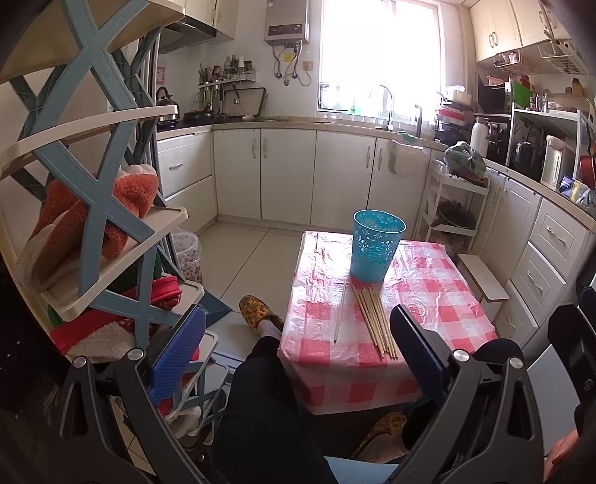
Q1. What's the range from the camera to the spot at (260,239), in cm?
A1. 162.6 cm

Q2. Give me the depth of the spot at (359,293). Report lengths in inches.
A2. 21.5 in

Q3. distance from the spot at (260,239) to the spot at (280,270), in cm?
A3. 37.7 cm

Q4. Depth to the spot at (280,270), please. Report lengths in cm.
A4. 134.1 cm

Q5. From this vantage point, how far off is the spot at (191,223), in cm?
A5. 145.5 cm

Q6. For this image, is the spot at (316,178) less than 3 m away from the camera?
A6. Yes

